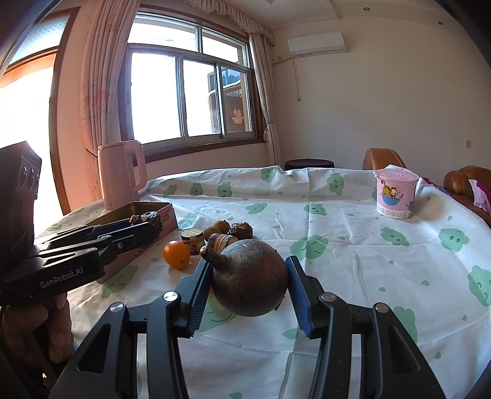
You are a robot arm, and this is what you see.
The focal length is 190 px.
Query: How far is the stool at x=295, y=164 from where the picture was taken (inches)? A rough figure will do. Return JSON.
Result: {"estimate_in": 81}
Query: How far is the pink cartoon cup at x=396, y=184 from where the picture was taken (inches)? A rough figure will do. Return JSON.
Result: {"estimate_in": 10}
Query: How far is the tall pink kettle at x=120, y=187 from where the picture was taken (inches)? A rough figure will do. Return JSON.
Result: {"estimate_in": 20}
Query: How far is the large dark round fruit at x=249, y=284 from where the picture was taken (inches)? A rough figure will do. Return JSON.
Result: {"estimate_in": 4}
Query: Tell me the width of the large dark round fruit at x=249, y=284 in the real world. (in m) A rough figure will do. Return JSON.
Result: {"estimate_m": 0.04}
